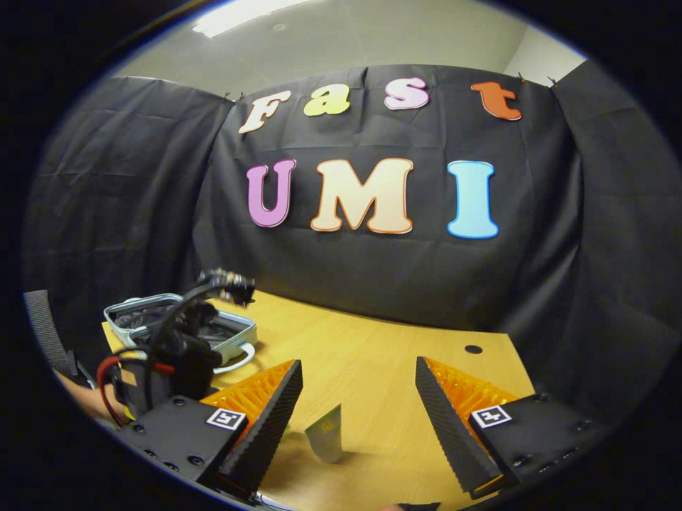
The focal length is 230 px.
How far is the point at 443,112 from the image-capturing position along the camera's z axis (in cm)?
62.9

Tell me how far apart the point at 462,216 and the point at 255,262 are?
2.816ft

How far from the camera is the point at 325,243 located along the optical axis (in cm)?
82.7

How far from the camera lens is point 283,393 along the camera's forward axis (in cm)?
10.1

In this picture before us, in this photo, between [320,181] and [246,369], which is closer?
[246,369]

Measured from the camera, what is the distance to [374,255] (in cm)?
76.4

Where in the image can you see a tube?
[327, 441]

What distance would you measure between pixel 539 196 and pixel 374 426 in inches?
34.33

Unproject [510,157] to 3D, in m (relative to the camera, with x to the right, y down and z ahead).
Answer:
(0.572, -0.398, 0.550)

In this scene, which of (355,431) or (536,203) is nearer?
(355,431)

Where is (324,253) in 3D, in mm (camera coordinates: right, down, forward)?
(-62, -8, 835)

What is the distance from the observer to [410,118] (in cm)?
68.2

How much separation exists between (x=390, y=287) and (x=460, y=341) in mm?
314

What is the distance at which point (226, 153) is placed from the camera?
1.006m

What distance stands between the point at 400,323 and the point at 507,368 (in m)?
0.415

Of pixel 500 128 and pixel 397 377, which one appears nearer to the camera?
pixel 397 377

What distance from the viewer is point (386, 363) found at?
504 mm

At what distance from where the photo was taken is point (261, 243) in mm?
942
